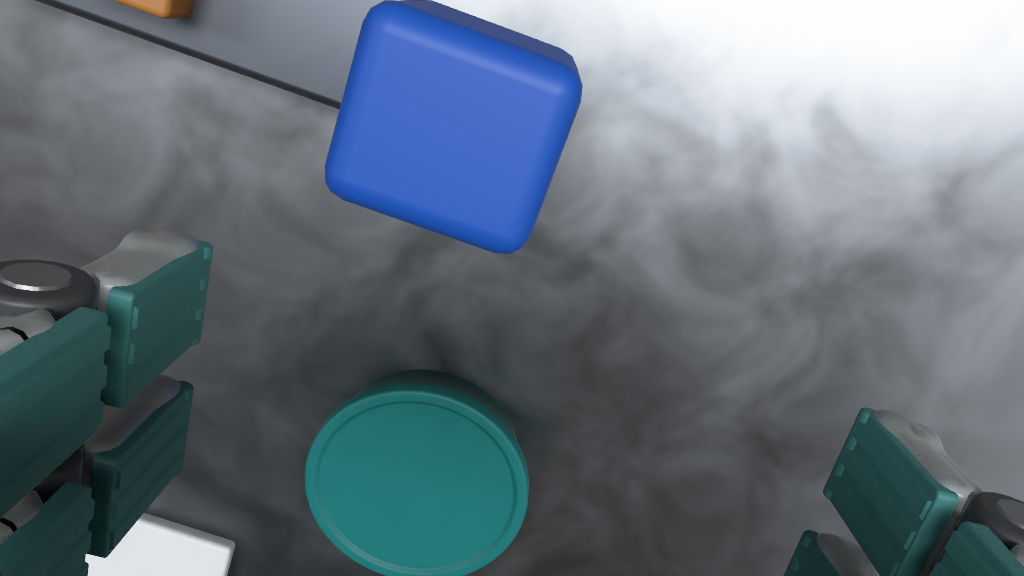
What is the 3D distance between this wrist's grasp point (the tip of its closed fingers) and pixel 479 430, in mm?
203

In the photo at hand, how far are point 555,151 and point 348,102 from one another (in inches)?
2.17

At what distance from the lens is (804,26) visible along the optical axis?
0.312 m

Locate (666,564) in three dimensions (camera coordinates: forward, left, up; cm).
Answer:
(40.6, -8.1, -14.5)

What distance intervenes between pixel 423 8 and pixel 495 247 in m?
0.065

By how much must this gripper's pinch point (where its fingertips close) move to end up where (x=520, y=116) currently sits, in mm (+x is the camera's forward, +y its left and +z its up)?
(50, -2, 72)

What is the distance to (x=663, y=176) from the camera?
336 mm

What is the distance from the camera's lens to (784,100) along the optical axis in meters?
0.322

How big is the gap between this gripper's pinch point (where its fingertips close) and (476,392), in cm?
22.1

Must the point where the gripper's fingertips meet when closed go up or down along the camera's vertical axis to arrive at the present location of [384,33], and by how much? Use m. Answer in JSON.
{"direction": "up", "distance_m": 0.092}

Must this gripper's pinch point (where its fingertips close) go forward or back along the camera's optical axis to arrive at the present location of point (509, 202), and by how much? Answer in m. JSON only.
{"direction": "forward", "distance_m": 0.058}

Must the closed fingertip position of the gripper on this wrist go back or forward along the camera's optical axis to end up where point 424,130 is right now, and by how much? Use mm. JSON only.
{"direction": "forward", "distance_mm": 53}

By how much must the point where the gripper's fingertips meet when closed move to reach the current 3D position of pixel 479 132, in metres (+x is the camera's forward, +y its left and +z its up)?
(0.052, 0.009, 0.068)

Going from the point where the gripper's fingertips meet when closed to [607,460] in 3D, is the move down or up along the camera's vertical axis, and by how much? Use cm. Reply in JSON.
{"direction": "down", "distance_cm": 5.8}

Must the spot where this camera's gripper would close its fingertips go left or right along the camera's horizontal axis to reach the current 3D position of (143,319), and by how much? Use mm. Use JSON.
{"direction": "left", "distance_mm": 54}

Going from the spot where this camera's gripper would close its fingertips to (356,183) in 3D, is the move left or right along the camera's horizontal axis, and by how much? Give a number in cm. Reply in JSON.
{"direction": "left", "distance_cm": 4.2}

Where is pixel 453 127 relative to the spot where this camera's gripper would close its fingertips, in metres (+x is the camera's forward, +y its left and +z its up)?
(0.052, 0.015, 0.070)

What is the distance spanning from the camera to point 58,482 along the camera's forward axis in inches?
4.39

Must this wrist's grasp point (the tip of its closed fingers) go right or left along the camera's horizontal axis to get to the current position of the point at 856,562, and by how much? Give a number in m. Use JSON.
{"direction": "right", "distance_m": 0.063}

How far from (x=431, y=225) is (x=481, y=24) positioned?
0.206 feet
